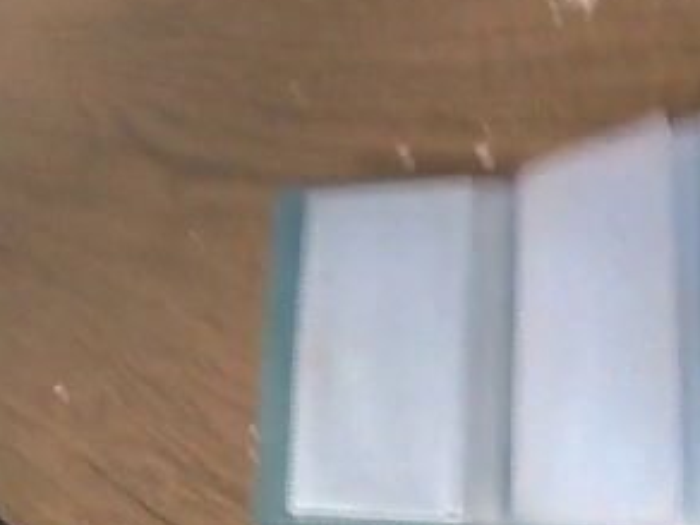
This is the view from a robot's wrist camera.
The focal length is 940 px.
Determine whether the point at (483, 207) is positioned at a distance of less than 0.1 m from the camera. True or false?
false
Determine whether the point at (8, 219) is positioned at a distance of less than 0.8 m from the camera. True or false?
true
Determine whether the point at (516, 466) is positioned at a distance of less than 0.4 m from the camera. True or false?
true
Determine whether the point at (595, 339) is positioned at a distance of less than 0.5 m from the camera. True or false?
true
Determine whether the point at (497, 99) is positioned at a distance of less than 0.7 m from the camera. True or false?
true
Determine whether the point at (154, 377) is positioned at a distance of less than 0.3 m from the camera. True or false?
false
